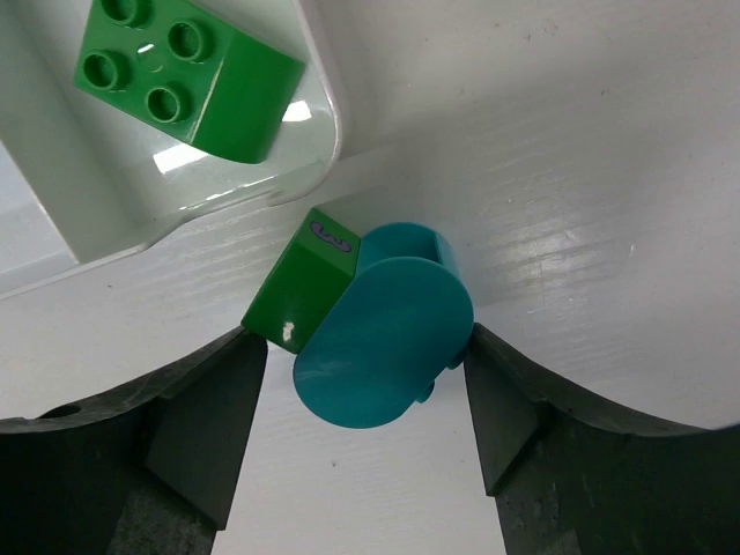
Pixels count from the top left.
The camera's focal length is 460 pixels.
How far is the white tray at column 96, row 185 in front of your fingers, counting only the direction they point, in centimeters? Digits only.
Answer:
2.6
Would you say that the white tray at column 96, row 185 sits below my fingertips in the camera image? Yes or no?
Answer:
no
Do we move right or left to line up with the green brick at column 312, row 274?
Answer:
left
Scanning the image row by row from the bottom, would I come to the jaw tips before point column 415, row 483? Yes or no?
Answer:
no
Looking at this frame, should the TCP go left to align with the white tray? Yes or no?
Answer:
yes
